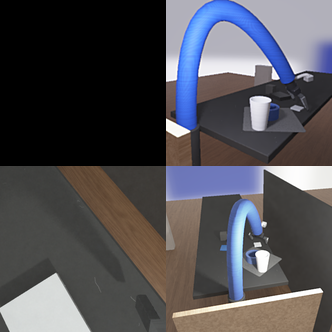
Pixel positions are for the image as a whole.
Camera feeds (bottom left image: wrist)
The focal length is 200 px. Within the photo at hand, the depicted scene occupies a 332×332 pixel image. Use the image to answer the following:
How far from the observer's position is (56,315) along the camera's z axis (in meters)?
0.143

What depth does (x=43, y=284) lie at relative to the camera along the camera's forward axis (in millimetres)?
149

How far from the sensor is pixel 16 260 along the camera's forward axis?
163 mm

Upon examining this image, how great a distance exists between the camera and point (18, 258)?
163mm

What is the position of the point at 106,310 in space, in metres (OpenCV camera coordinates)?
(0.017, 0.045, 0.150)

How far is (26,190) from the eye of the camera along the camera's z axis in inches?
6.91

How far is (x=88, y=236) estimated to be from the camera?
0.534ft

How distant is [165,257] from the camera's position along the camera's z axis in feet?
3.089

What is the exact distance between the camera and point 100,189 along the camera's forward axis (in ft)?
3.401
